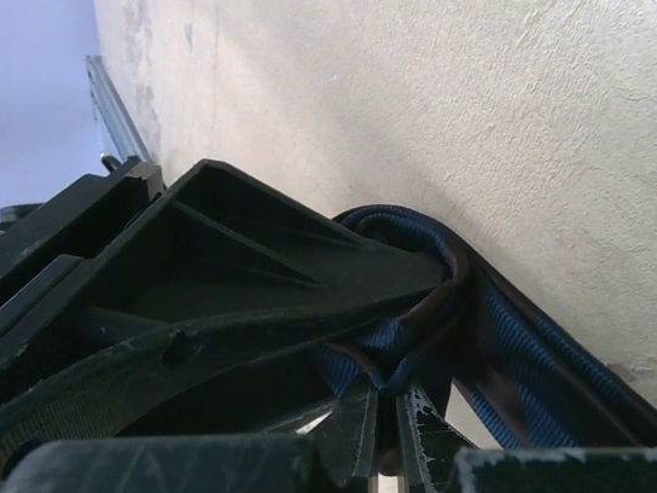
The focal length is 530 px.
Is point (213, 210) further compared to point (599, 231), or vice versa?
point (213, 210)

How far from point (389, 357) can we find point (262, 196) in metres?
0.06

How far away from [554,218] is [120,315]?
107mm

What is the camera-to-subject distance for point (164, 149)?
1.645 feet

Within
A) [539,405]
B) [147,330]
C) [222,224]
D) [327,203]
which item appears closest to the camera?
[147,330]

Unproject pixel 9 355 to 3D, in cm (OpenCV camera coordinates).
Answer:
(-5.7, 2.0, 10.2)

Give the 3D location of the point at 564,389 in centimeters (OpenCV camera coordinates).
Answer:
(6.1, 3.7, 12.8)

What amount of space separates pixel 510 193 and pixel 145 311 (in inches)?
3.92

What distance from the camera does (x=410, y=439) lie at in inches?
3.54

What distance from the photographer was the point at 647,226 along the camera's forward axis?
0.11 m

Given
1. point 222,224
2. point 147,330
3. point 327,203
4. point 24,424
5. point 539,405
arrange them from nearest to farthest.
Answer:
point 24,424 < point 147,330 < point 539,405 < point 222,224 < point 327,203

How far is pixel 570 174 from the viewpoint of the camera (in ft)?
0.41

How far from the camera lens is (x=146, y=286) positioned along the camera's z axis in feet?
0.45

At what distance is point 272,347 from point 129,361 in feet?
0.11

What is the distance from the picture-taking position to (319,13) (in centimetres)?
21.2

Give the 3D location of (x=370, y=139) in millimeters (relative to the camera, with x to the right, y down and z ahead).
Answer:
(16, -41, 200)

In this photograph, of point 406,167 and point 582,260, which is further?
point 406,167

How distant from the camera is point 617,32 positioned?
0.347 ft

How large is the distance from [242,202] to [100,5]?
0.57m

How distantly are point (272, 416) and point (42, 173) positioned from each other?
770 millimetres

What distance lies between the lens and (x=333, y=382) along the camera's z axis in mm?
146

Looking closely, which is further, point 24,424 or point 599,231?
point 599,231

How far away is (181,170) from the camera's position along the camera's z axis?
467 millimetres
